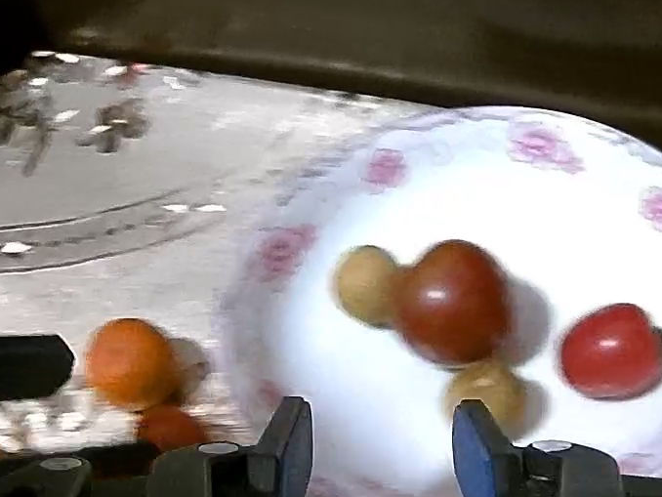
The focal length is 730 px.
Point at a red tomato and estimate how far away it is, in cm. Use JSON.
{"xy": [613, 352], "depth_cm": 21.5}
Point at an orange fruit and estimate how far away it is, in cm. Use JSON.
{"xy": [130, 365], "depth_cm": 24.6}
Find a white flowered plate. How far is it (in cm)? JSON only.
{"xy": [591, 220], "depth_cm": 27.7}
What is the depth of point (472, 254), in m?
0.232
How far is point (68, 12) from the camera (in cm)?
41.0
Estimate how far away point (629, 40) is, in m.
0.283
